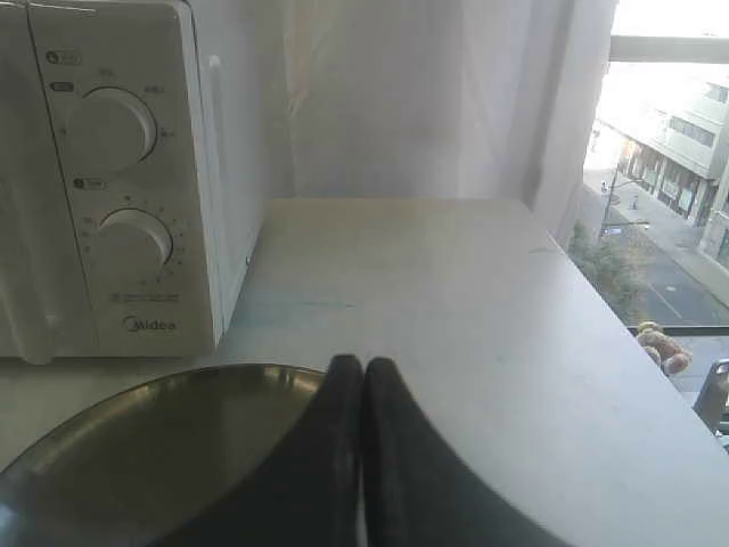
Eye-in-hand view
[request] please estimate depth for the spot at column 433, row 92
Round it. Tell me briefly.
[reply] Estimated at 0.79 metres.
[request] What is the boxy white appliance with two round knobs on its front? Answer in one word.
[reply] Microwave
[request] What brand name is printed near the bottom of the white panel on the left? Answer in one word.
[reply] Midea
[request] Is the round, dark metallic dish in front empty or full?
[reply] It looks empty
